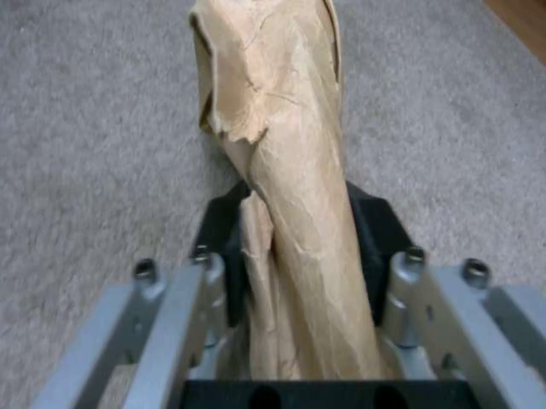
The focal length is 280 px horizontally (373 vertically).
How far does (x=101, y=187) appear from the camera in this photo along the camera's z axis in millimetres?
126

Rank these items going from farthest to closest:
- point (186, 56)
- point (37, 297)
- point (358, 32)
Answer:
point (358, 32)
point (186, 56)
point (37, 297)

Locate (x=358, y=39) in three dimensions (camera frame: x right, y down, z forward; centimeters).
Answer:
(7.9, -11.5, 25.6)

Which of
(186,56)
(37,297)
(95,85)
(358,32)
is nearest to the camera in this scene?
(37,297)

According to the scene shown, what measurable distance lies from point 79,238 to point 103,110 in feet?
0.186

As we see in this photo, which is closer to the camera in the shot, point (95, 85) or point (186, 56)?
point (95, 85)

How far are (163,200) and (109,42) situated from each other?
0.089 metres

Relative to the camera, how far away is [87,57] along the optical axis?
15.7 cm

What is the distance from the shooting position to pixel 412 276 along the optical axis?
75 mm

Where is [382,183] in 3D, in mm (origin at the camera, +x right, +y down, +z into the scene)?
(70, -10, 177)

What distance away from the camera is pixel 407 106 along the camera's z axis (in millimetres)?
227

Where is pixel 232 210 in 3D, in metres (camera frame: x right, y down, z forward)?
(-0.014, 0.002, 0.097)

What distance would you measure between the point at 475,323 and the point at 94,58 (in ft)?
0.640

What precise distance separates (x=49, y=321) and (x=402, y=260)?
11.9cm

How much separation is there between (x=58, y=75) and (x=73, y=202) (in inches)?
2.45

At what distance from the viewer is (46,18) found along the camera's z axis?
0.516 feet

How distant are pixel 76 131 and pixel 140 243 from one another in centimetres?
5.7

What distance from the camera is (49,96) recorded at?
138 millimetres

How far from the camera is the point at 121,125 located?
0.144m

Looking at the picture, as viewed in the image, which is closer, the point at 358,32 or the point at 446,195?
the point at 446,195

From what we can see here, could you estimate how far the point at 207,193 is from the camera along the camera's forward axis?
0.472 ft

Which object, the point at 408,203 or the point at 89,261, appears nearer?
the point at 89,261

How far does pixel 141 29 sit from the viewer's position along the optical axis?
0.584 ft
